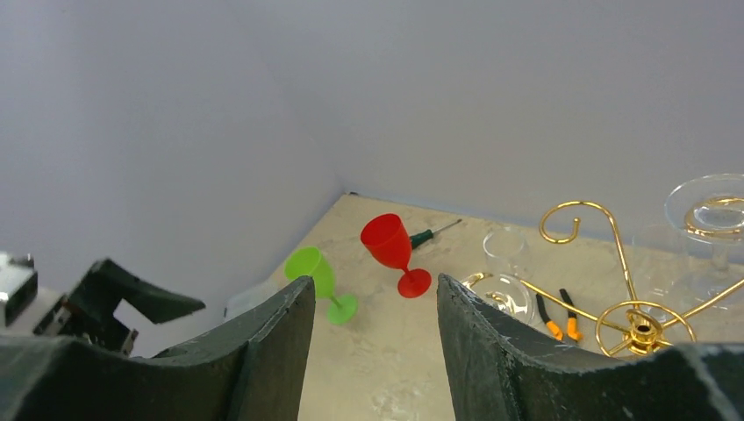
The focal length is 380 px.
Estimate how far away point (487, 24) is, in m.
0.51
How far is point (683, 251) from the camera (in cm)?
60.4
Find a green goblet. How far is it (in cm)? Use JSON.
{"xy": [305, 262], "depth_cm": 75.0}
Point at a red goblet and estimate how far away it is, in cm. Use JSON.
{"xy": [383, 237], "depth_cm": 72.9}
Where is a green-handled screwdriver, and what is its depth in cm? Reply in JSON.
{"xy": [422, 237], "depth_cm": 86.9}
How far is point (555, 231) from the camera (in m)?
0.75
